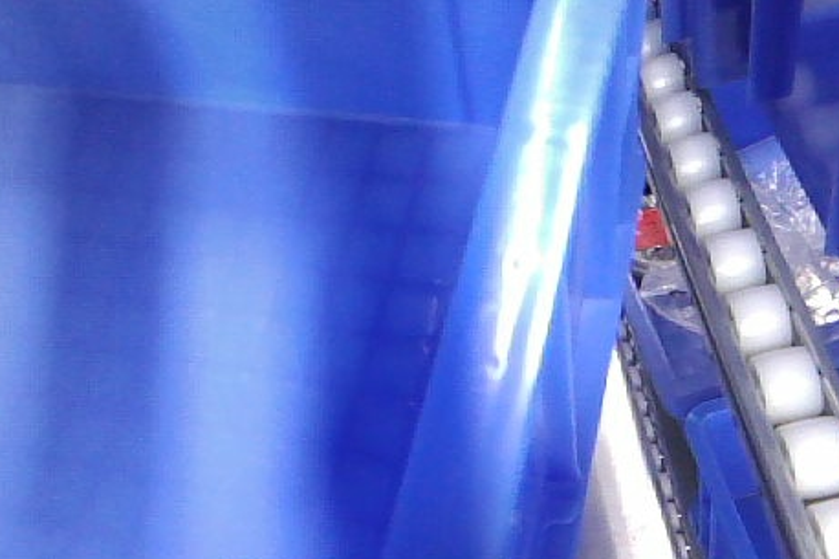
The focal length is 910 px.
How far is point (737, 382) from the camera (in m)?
0.417
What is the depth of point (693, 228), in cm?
44.5
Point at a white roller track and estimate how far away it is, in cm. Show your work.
Pixel: (797, 411)
Opposite edges: (780, 348), (797, 419)
Apparent size = sqrt((797 - 780)**2 + (419 - 348)**2) = 73 px
Physical size ~ 3.2 cm
Depth = focal length * physical size / apparent size = 910 * 3.2 / 73 = 39.9 cm
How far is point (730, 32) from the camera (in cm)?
49.3
